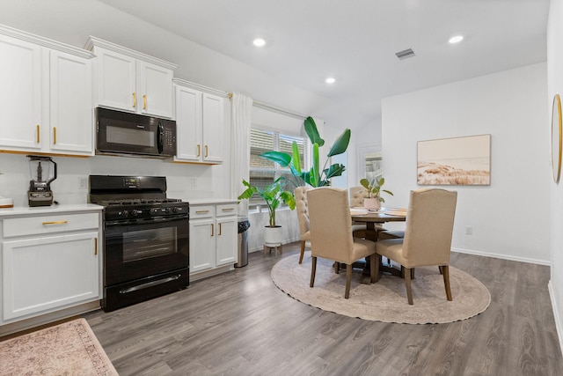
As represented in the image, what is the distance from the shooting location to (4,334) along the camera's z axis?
2.11 meters

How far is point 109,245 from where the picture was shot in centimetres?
250

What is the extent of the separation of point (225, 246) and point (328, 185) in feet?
8.38

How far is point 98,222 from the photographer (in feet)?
8.16

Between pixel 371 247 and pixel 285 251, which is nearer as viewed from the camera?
pixel 371 247

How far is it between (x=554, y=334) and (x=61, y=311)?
158 inches

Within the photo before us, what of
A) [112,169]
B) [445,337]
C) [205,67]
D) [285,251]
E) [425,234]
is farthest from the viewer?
[285,251]

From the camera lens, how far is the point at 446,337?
2.07 metres

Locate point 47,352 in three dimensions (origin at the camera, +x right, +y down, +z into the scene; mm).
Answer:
(-1601, 1128, 1866)

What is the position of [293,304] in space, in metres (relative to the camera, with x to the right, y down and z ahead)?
(0.12, 1.13, 2.64)

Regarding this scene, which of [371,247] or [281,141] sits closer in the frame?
[371,247]

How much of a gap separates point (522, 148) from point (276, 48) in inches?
156

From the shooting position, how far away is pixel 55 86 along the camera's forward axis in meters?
2.46

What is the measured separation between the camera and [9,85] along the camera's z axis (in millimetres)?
2256

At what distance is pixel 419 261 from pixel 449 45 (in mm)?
2832

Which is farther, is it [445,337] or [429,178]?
[429,178]

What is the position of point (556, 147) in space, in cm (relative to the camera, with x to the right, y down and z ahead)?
(247, -36, 245)

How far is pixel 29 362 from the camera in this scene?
1769mm

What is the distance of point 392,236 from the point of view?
11.3ft

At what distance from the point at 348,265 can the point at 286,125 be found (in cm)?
340

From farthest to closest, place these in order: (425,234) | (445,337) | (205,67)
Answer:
(205,67) → (425,234) → (445,337)

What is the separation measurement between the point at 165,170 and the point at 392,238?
304cm

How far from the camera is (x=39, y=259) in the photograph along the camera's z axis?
220 centimetres
